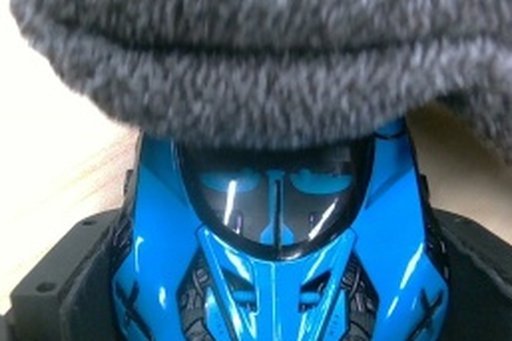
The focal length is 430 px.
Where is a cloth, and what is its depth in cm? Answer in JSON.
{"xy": [267, 58], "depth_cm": 7.4}
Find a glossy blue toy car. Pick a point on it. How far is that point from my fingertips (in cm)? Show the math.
Where the fingertips would meet: at (266, 238), depth ≈ 11.4 cm
Glossy blue toy car: at (279, 290), depth ≈ 7.5 cm
Forward = object depth − fingertip depth = 7.5 − 11.4 = -3.9 cm
Right of the fingertips ≈ -0.1 cm
Down from the fingertips ≈ 0.7 cm
Straight-line distance = √(forward² + right² + down²) = √((-3.9)² + (-0.1)² + 0.7²) = 4.0 cm
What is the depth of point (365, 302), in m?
0.075
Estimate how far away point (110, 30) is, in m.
0.070
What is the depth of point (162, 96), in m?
0.075
